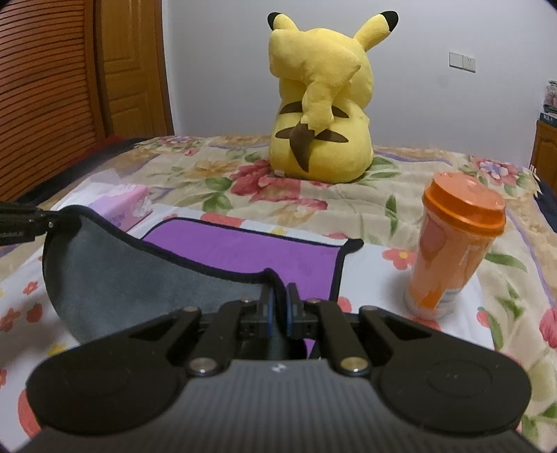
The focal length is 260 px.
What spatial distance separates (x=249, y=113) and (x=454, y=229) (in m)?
1.670

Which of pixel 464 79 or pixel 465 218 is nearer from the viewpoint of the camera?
pixel 465 218

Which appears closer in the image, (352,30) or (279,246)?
(279,246)

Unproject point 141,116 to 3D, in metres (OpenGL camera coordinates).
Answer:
(-0.989, 0.798, -1.503)

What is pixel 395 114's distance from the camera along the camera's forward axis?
130.0cm

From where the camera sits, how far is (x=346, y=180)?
55.3cm

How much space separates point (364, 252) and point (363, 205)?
0.168 metres

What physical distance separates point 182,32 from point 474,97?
198.6cm

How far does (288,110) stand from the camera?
0.534 metres

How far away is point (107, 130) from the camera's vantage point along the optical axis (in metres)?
0.780

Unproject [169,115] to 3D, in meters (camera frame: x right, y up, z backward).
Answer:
(-0.870, 0.885, -1.729)

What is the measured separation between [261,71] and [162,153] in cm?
102.3

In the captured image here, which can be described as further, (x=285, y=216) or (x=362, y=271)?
(x=285, y=216)

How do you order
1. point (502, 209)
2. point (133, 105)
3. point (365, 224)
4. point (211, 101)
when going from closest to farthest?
point (502, 209)
point (365, 224)
point (133, 105)
point (211, 101)

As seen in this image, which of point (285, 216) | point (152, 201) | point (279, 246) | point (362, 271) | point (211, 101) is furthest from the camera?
point (211, 101)

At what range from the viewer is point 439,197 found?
17.9 cm

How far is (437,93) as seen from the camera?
3.711 ft

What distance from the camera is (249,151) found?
786 mm

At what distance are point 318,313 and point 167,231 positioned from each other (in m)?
0.343

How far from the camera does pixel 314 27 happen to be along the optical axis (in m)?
1.159

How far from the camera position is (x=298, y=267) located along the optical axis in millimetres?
304

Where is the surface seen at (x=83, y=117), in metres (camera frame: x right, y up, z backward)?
(-0.724, 0.410, -0.669)

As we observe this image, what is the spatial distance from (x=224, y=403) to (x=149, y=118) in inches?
78.21
